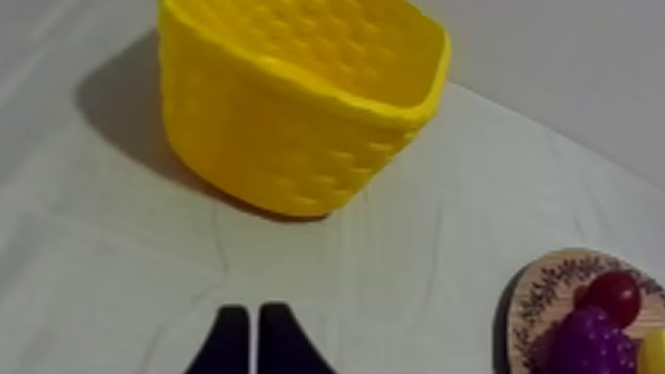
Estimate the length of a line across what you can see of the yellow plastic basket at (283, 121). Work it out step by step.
Actual size ≈ 16.9 cm
Edges: (161, 30), (415, 131)
Size in pixels = sqrt((415 - 161)^2 + (131 - 30)^2) = 273 px
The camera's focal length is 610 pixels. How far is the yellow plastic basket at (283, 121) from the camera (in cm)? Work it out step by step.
Depth = focal length * actual size / size in pixels = 610 * 16.9 / 273 = 37.8 cm
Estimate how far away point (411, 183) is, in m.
0.510
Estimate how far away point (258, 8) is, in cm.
51.9
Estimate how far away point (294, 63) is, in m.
0.557
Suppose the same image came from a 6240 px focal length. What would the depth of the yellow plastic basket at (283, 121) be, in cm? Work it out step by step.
Depth = focal length * actual size / size in pixels = 6240 * 16.9 / 273 = 386.3 cm
